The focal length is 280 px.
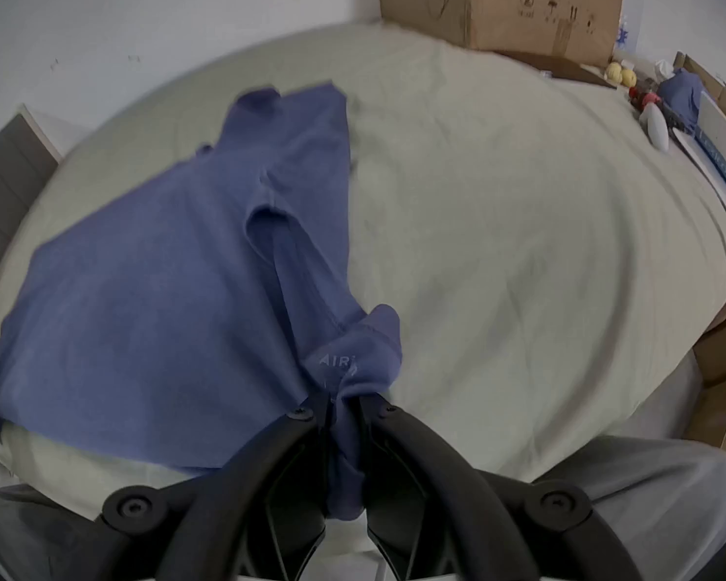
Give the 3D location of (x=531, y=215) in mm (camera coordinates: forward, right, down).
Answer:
(179, 126, -54)

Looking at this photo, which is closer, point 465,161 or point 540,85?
point 465,161

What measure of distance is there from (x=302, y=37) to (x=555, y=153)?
26.81 inches

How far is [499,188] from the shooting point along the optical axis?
191 mm

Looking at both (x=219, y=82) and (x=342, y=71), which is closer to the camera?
(x=342, y=71)

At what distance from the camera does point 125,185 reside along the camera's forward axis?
9.79 inches

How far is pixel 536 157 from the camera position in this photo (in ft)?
0.660

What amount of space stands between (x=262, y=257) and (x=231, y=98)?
328mm

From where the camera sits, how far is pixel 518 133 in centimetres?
21.9

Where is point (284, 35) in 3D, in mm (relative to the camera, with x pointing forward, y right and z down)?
(559, -218, -742)

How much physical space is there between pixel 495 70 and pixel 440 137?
0.835ft

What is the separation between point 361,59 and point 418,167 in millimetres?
305

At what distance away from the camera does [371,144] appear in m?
0.224

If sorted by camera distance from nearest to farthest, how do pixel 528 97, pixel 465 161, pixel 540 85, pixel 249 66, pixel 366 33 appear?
pixel 465 161
pixel 528 97
pixel 540 85
pixel 249 66
pixel 366 33

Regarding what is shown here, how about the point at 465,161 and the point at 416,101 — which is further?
the point at 416,101

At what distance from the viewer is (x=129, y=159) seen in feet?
0.937

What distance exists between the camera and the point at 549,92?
0.272 metres

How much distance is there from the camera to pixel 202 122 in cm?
29.2

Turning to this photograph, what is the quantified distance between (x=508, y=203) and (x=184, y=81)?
0.761 m

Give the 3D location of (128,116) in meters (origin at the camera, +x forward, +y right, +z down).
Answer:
(0.438, -0.593, -0.437)

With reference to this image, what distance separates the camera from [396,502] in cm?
6.9

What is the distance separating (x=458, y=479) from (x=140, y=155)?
1.560ft

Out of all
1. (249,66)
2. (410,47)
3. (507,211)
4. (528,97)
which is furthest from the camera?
(249,66)
